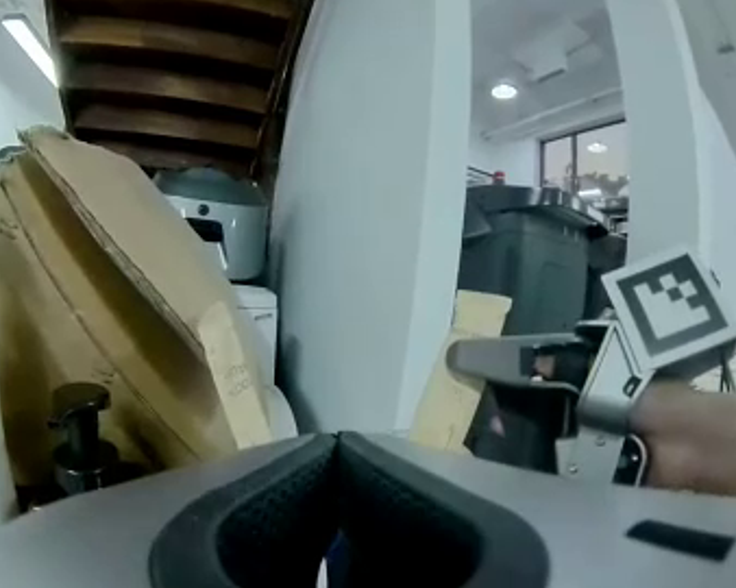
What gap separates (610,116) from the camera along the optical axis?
4.956 metres

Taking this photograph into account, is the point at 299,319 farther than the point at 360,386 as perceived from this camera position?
Yes

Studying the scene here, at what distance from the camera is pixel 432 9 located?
54.7 centimetres

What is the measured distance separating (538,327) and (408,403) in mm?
423

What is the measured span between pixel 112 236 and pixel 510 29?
6278mm

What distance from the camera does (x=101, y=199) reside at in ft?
0.582

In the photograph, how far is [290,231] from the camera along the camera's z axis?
1.608m

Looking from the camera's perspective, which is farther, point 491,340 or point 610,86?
point 610,86

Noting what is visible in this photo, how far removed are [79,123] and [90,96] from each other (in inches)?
6.86

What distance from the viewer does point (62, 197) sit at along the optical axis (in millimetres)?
149

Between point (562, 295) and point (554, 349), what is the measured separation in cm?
75.4

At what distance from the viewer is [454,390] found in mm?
261

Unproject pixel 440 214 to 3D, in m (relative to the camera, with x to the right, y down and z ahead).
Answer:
(0.134, -0.144, 0.584)

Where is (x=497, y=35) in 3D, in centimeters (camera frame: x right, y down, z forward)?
(220.3, -416.0, 436.4)

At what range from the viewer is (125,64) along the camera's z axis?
125.3 centimetres

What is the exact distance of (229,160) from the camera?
1.959 m

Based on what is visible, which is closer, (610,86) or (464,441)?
(464,441)

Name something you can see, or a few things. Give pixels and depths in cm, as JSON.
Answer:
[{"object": "white pillar", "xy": [384, 166], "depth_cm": 71.6}]
